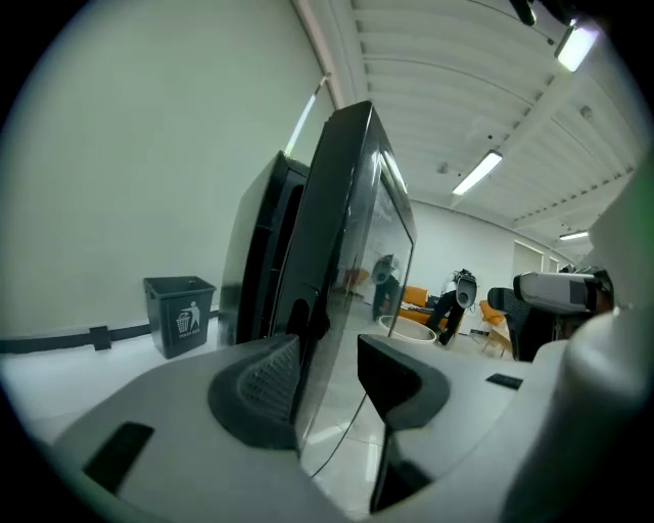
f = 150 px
Question: How far off is point [230, 158] from whoever took this picture in m? Answer in a sentence.
Answer: Point [230, 158] has a depth from the camera of 0.602 m.

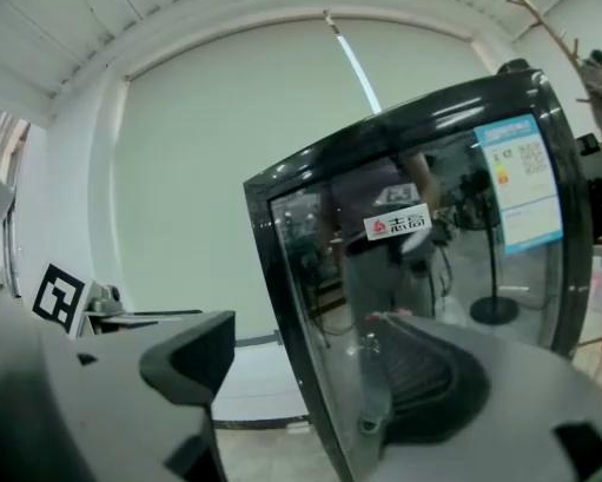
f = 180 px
Question: How far off is point [451, 291] from whoever took this picture in m? Answer in a sentence.
Answer: Point [451, 291] has a depth from the camera of 0.130 m.

